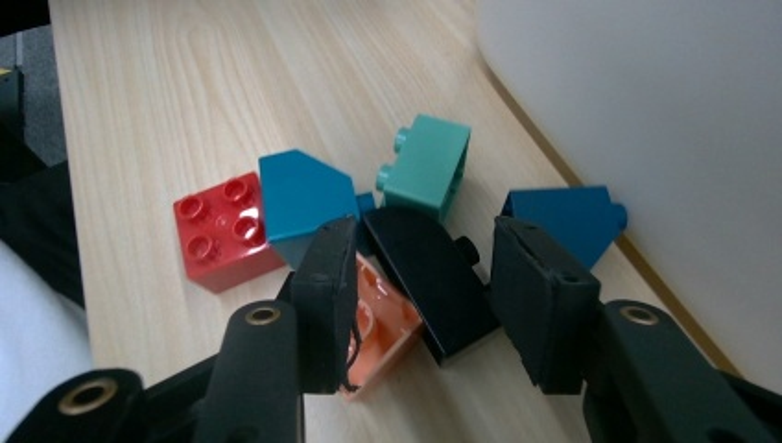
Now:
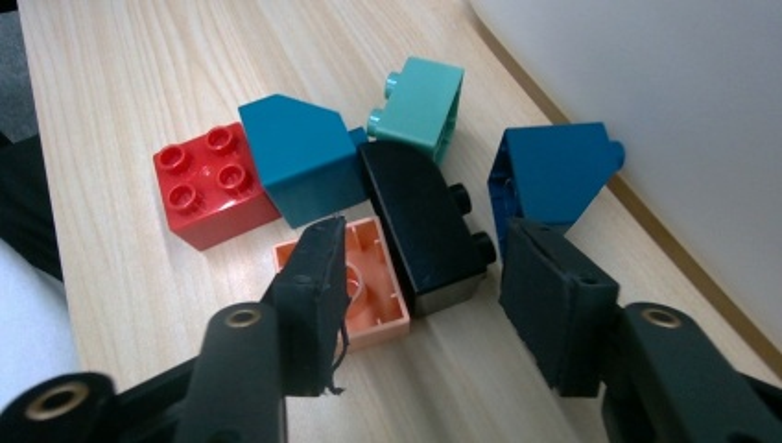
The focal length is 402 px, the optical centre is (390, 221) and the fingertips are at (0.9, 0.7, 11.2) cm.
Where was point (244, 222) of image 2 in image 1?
[256, 268]
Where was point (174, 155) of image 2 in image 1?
[193, 204]
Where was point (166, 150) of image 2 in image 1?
[186, 199]
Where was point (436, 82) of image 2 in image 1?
[443, 140]
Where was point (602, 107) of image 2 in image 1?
[606, 167]
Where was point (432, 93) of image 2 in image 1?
[439, 151]
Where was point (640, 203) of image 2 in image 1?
[645, 263]
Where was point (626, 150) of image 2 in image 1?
[628, 212]
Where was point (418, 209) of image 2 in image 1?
[424, 271]
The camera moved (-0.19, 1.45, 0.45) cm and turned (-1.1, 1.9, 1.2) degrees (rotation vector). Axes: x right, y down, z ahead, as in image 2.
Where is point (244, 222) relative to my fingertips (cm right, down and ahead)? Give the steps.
Match in image 1: (256, 268)
Lens distortion: small
Without the rotation = (256, 268) rotated by (1.1, -1.9, -1.2) degrees = (242, 264)
Disparity in y = 264 - 222 = 42 px
Pixels from centre = 264 - 221 = 43 px
Depth = (focal length × move down - pixels from centre × move ahead) / disparity = (402 × 1.45 - 43 × 0.45) / 42 = (582.9 - 19.35) / 42 = 563.55 / 42 = 13.4 cm
Right of the camera = (x - centre x) × depth / focal length = (244 - 390) × 13.4 / 402 = -4.9 cm
Down from the camera = (y - centre y) × depth / focal length = (222 - 221) × 13.4 / 402 = 0.0 cm
Offset = (right, down, depth) - fingertips = (-4.9, 0.0, 13.4) - (0.9, 0.7, 11.2) = (-5.8, -0.7, 2.2) cm
Between the fingers? no
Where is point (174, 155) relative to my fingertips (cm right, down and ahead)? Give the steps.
Match in image 1: (193, 204)
Lens distortion: small
Without the rotation = (193, 204) rotated by (1.1, -1.9, -1.2) degrees = (176, 200)
Disparity in y = 200 - 155 = 45 px
Pixels from centre = 200 - 221 = -21 px
Depth = (focal length × move down - pixels from centre × move ahead) / disparity = (402 × 1.45 - (-21) × 0.45) / 45 = (582.9 - (-9.45)) / 45 = 592.35 / 45 = 13.2 cm
Right of the camera = (x - centre x) × depth / focal length = (174 - 390) × 13.2 / 402 = -7.1 cm
Down from the camera = (y - centre y) × depth / focal length = (155 - 221) × 13.2 / 402 = -2.2 cm
Offset = (right, down, depth) - fingertips = (-7.1, -2.2, 13.2) - (0.9, 0.7, 11.2) = (-8.0, -2.9, 2.0) cm
Between the fingers? no
